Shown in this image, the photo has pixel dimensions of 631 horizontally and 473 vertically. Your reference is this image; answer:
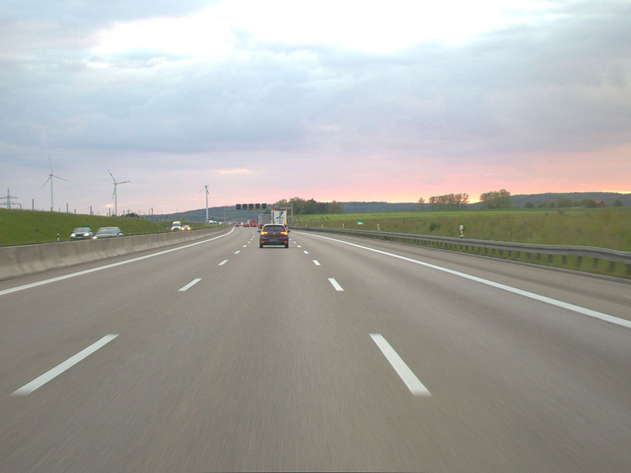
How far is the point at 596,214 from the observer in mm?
55980

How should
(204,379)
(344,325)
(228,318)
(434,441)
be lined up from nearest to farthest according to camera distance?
1. (434,441)
2. (204,379)
3. (344,325)
4. (228,318)

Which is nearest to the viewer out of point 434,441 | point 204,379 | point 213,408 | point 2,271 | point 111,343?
point 434,441

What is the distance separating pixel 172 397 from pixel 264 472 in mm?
3661

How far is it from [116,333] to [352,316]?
4889mm

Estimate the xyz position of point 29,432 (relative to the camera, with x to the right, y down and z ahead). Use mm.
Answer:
(-2109, 1434, 9961)

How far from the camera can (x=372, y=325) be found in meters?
20.2

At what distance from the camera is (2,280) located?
3238 centimetres

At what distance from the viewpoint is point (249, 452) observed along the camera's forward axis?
9111 millimetres

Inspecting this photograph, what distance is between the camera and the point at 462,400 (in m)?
11.8

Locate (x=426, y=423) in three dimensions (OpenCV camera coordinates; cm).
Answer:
(85, 142, 1036)

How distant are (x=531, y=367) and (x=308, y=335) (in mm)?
4586

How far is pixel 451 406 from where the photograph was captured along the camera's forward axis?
11.4m

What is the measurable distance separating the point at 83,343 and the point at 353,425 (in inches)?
295

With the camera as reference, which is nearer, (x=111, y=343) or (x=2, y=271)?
(x=111, y=343)

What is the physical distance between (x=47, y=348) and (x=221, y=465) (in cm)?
830

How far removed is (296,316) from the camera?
72.8 feet

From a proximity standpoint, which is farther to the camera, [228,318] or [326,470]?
[228,318]

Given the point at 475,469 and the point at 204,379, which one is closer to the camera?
the point at 475,469

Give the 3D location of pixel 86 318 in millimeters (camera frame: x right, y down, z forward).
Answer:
(-3686, 1306, 21719)

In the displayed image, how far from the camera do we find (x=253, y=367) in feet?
47.1

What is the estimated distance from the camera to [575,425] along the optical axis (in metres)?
10.3

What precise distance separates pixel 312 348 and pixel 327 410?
5411 millimetres
